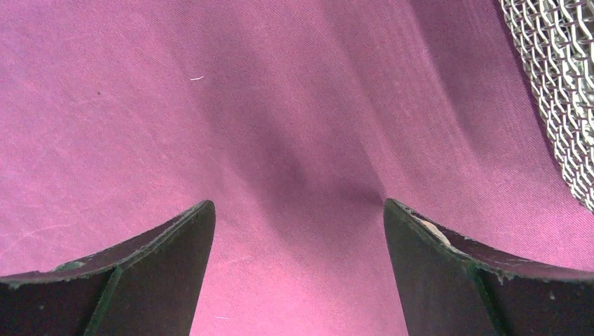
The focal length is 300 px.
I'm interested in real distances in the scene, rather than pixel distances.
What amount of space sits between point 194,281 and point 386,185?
0.321 ft

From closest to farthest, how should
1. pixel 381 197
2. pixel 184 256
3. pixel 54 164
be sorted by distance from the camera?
pixel 184 256 < pixel 381 197 < pixel 54 164

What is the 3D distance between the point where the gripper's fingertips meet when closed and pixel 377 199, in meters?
0.041

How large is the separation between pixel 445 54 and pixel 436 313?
10.3 cm

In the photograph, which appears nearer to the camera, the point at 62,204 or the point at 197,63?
the point at 197,63

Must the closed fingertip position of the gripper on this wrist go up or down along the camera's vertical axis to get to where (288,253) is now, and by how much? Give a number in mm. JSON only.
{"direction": "down", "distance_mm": 30}

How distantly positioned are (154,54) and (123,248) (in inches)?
4.00

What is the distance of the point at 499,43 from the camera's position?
4.94 inches

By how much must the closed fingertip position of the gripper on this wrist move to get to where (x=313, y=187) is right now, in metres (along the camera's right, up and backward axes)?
(0.008, 0.009, -0.008)

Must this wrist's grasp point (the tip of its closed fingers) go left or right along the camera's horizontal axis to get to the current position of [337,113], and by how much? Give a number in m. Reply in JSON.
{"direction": "right", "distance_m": 0.019}

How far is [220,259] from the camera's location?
0.181 m

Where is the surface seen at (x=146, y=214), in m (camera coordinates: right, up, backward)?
(-0.092, -0.027, -0.178)

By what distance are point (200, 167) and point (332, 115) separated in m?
0.076

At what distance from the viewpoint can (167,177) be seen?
16.8cm

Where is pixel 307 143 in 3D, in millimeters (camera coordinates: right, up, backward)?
(3, 12, -151)

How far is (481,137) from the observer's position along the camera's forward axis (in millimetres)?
138

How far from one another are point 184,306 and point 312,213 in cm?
7.7

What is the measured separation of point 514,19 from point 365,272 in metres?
0.138

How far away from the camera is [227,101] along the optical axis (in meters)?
0.150

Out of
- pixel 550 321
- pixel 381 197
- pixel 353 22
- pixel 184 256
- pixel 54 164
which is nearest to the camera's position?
pixel 550 321

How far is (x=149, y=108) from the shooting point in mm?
157

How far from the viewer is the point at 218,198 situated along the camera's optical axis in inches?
6.62

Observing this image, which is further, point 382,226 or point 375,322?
point 375,322

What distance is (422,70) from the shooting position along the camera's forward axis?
133 mm

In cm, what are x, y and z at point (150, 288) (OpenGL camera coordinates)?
(-4.3, -3.4, -8.5)

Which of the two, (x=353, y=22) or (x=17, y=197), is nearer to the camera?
(x=353, y=22)

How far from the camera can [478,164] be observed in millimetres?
142
